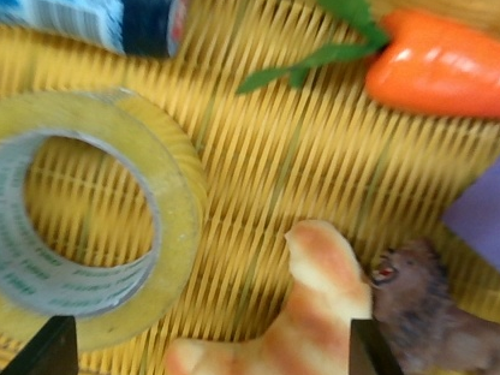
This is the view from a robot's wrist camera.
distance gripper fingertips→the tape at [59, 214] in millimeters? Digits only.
121
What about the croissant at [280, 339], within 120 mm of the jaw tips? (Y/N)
Y
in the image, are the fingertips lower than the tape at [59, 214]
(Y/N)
Y
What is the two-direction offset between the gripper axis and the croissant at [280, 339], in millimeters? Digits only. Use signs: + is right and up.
(27, -31)
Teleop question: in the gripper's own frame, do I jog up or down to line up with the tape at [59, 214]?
up
